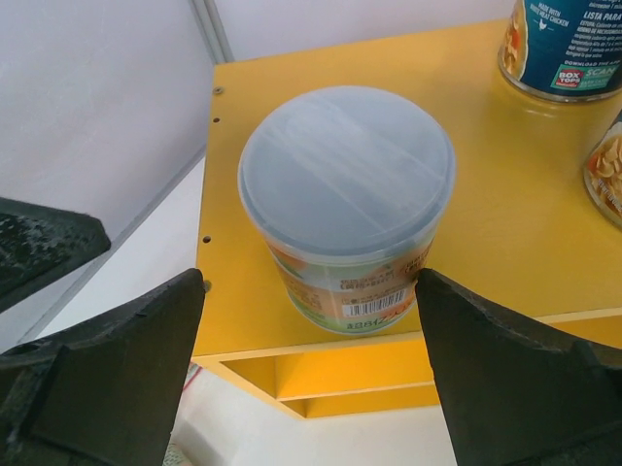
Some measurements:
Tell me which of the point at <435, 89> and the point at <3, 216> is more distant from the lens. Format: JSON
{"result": "point at <435, 89>"}
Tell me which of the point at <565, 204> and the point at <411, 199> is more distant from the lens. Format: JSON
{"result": "point at <565, 204>"}
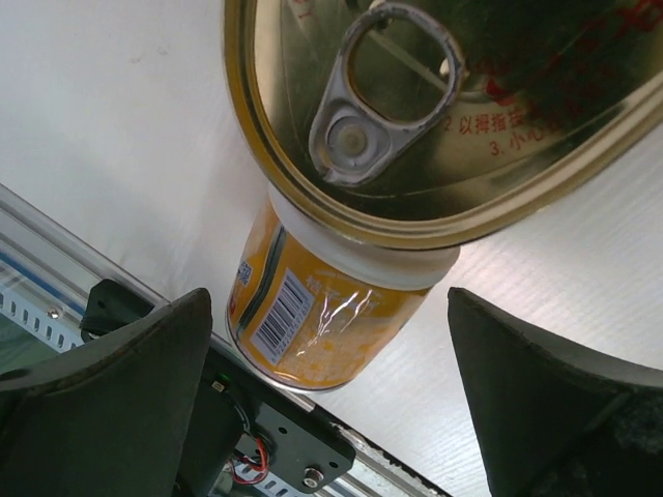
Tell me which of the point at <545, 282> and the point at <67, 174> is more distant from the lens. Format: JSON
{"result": "point at <67, 174>"}
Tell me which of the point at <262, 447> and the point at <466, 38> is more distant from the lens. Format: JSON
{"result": "point at <262, 447>"}
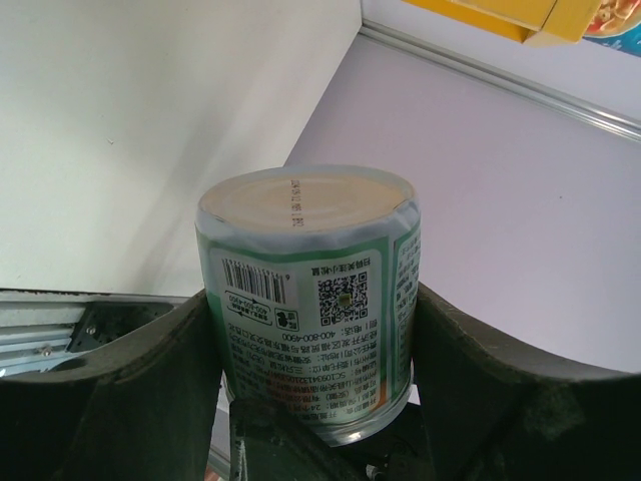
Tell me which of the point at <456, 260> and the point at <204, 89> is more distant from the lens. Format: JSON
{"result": "point at <456, 260>"}
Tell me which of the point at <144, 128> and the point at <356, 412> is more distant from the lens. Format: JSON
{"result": "point at <144, 128>"}
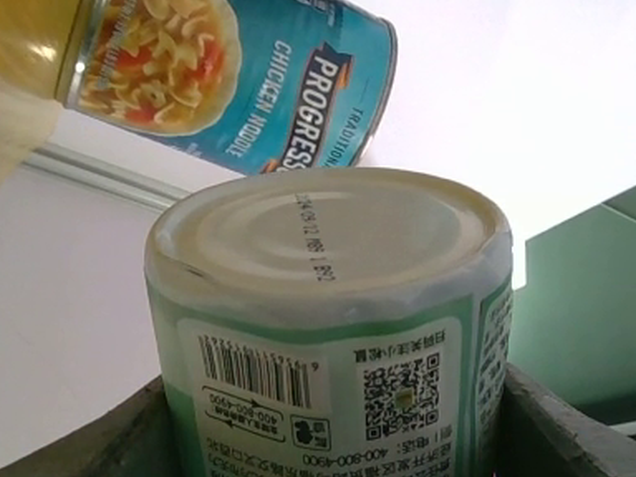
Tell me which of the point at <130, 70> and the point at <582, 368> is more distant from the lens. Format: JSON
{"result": "point at <582, 368>"}
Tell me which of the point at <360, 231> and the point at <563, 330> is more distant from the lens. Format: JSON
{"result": "point at <563, 330>"}
